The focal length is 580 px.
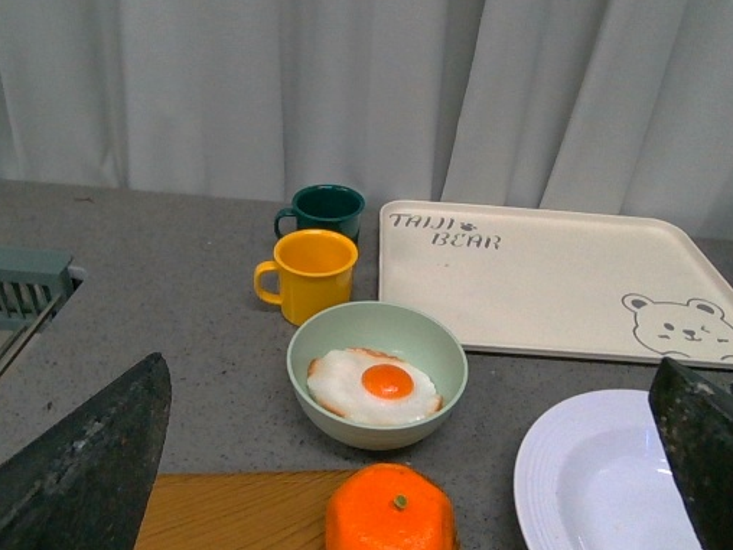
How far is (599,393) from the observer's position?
0.452m

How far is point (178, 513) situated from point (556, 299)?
422mm

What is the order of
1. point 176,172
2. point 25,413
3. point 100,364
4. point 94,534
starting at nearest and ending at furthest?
point 94,534
point 25,413
point 100,364
point 176,172

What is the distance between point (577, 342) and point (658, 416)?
1.570 feet

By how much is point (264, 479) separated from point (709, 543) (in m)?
0.340

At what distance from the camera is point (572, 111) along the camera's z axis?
0.675 metres

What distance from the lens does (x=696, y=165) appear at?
69.2 cm

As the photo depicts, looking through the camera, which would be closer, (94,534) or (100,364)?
(94,534)

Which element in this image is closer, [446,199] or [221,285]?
[221,285]

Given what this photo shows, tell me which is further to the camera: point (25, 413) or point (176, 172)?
point (176, 172)

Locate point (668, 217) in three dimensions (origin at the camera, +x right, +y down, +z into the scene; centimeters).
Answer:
(38.6, -7.4, 73.9)

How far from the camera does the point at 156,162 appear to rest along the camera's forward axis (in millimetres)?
731

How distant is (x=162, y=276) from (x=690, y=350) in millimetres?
532

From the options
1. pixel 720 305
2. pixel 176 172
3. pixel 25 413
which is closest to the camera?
pixel 25 413

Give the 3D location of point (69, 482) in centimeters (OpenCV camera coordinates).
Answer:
(-3.6, 2.5, 6.9)

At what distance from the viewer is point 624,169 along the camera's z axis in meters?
0.701

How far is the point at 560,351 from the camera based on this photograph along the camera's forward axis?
0.527 m

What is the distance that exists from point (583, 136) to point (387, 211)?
0.248 m

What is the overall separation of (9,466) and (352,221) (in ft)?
1.781

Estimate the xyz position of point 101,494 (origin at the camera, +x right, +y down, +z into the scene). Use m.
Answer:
(-0.036, 0.030, 0.076)

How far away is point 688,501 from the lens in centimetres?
9.1

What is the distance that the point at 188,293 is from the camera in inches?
22.76

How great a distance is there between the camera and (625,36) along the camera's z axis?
61.0cm
